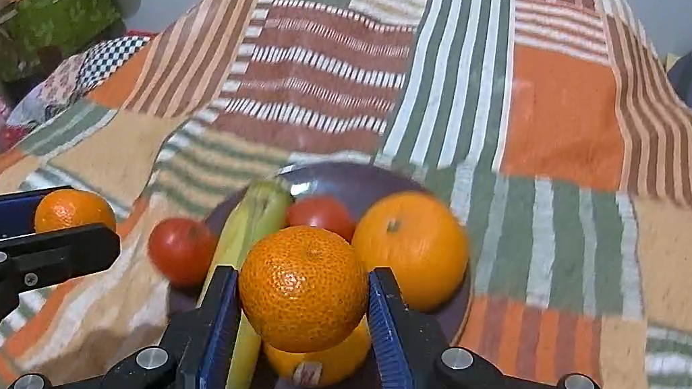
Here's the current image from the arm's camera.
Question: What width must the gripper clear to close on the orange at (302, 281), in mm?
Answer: 34 mm.

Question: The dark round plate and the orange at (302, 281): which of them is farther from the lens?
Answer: The dark round plate.

